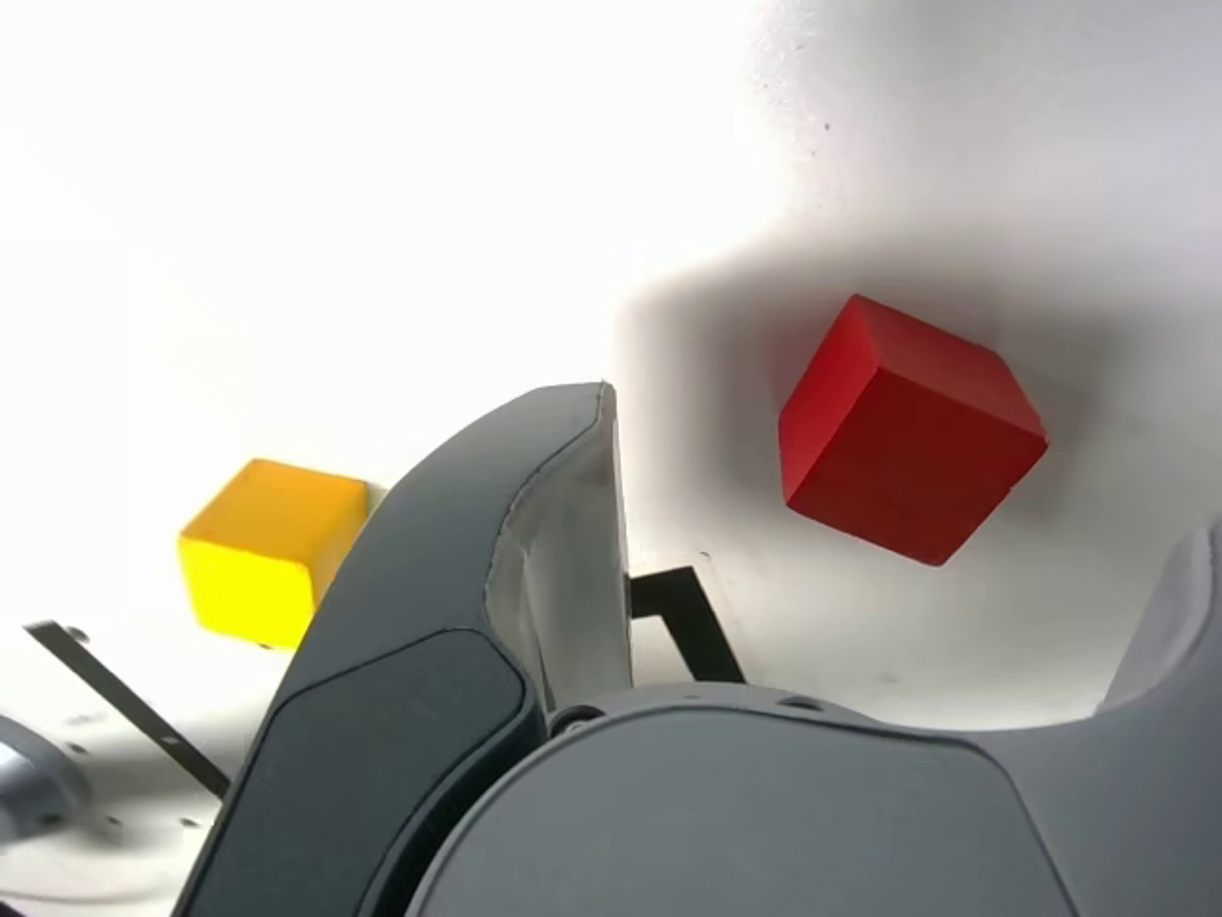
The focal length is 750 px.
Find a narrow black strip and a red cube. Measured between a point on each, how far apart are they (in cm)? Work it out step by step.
Narrow black strip: at (119, 703), depth ≈ 34.1 cm
Red cube: at (911, 430), depth ≈ 15.2 cm
Gap in the image plane ≈ 31.1 cm
Depth gap = 34.1 − 15.2 = 18.9 cm
Distance = √(gap in the image plane² + depth gap²) = √(31.1² + 18.9²) = 36.4 cm
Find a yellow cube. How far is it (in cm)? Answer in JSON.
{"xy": [272, 547], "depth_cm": 21.0}
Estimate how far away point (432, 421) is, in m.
0.22
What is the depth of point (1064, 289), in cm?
17.1
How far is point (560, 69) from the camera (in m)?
0.16
